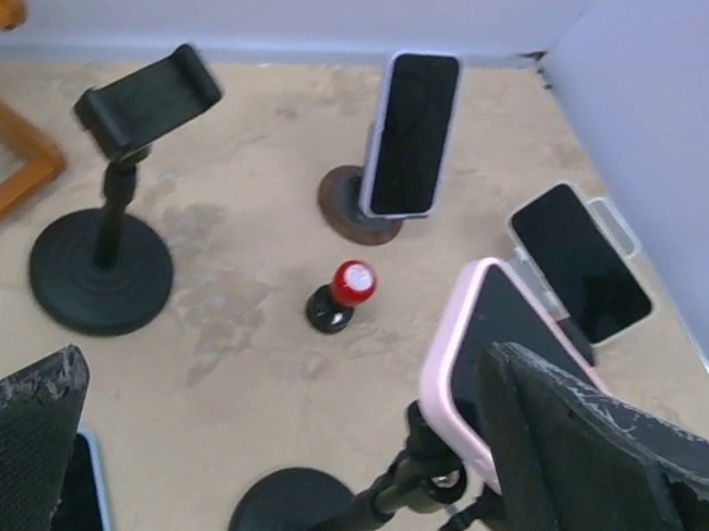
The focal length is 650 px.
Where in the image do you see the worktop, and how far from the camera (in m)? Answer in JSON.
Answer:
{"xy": [253, 230], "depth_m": 0.593}

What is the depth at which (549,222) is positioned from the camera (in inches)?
24.42

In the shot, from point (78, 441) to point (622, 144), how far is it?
2.452ft

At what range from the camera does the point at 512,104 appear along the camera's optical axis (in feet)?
2.778

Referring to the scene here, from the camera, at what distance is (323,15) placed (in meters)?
0.709

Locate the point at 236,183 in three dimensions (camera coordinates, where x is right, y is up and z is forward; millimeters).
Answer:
(-113, 78, 610)

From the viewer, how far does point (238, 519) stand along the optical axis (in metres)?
0.461

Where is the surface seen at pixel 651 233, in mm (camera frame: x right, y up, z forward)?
(381, 42, 844)

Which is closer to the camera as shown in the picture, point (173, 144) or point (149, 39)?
point (173, 144)

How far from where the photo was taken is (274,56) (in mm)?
713

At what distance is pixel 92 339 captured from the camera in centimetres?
48.8

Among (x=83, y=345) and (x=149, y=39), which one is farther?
(x=149, y=39)

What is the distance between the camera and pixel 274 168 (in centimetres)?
63.8

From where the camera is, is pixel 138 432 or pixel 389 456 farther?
pixel 389 456

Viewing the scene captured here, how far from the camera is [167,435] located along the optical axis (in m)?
0.478

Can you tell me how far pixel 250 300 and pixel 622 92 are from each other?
0.590 meters

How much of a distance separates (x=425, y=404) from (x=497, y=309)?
51 millimetres

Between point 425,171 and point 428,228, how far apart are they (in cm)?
10.5
